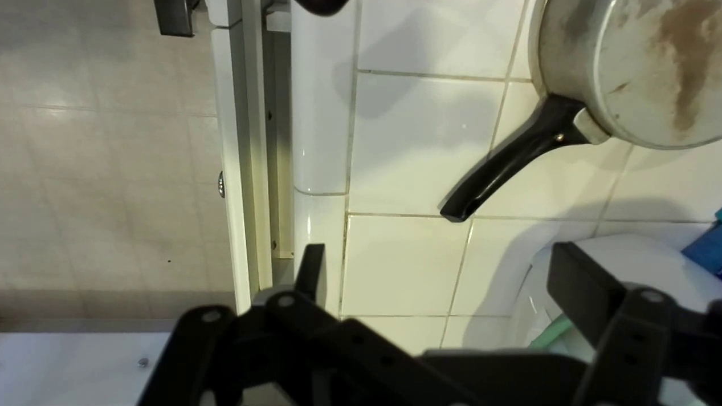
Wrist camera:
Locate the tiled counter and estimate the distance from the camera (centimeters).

[405, 261], 35.9 cm

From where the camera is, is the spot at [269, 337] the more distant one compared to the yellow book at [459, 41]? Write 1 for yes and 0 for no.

I can't find the yellow book in this picture.

